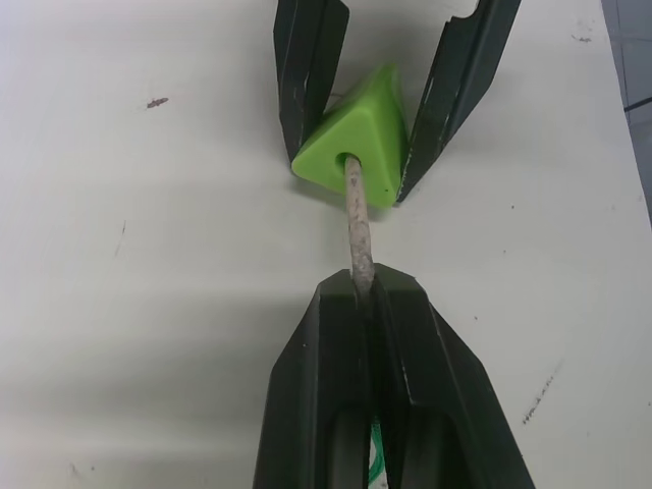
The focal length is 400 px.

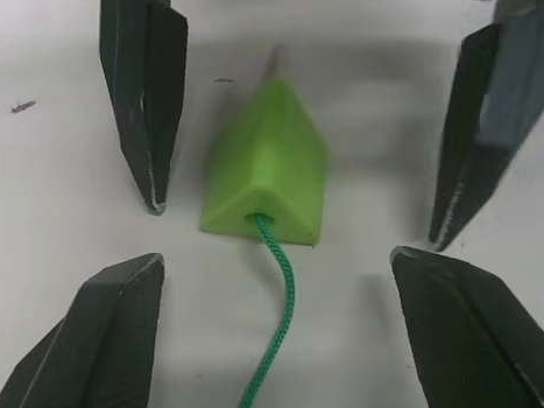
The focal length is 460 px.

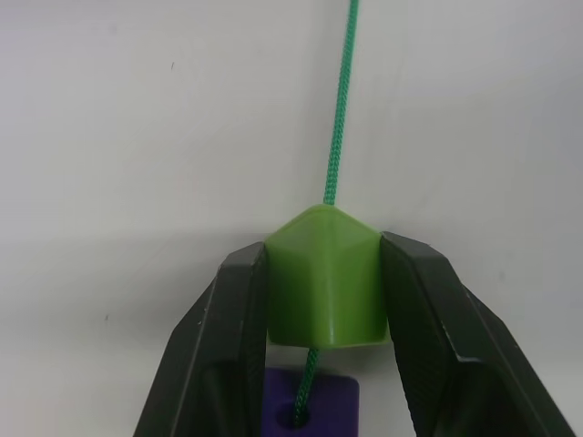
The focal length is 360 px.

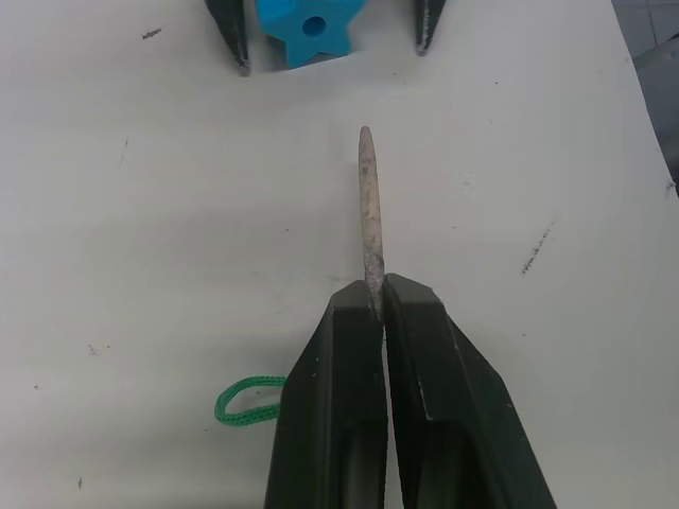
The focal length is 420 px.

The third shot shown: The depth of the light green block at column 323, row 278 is 8.2 cm.
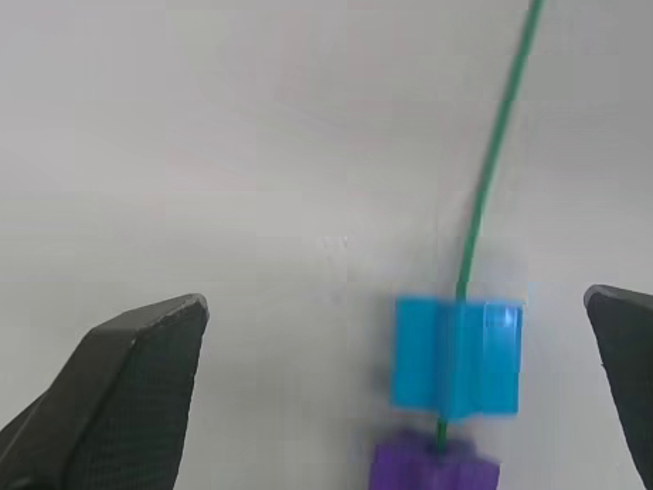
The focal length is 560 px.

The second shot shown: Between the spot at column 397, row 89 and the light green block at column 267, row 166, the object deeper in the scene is the spot at column 397, row 89.
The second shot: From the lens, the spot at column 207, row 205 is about 11.7 cm away.
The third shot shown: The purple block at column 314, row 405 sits 8.9 cm from the camera.
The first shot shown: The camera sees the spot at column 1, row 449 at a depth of 10.6 cm.
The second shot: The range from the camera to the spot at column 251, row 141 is 11.1 cm.
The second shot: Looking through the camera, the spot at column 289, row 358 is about 10.4 cm away.
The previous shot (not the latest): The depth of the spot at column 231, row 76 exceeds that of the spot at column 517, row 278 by 2.8 cm.
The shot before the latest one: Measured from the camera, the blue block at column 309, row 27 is 13.1 cm away.
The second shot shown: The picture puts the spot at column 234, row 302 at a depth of 11.0 cm.
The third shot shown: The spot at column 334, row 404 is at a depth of 9.0 cm.
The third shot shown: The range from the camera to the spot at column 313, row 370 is 9.4 cm.
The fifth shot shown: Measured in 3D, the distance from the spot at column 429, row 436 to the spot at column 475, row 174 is 7.2 cm.
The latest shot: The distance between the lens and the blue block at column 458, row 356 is 12.7 cm.
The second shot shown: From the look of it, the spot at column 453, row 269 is 8.0 cm from the camera.
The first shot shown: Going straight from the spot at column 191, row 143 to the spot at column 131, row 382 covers 7.6 cm.
